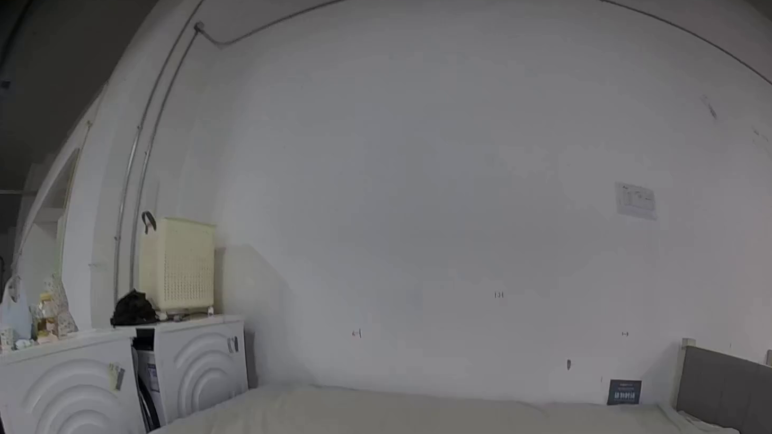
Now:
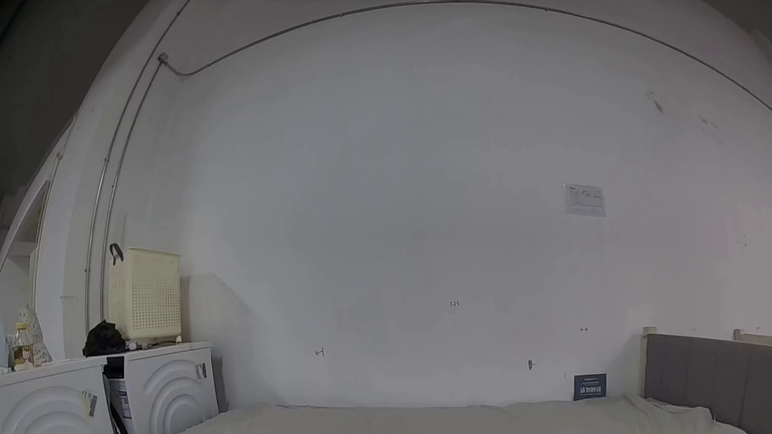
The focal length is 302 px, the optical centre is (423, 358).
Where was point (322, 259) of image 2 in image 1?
[365, 239]
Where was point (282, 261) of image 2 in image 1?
[322, 238]
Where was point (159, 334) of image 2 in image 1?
[191, 305]
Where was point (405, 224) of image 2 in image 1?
[453, 209]
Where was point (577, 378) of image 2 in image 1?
[613, 382]
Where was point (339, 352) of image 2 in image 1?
[376, 335]
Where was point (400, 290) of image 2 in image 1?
[444, 277]
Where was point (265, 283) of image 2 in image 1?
[303, 259]
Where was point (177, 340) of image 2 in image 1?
[209, 312]
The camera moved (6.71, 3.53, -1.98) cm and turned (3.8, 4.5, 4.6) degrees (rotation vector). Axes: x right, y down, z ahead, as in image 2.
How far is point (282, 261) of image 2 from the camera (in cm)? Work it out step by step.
Match in image 1: (322, 238)
Lens distortion: too large to triangulate
Estimated depth ≈ 136.2 cm
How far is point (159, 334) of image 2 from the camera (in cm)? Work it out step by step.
Match in image 1: (191, 305)
Lens distortion: too large to triangulate
Estimated depth ≈ 115.2 cm
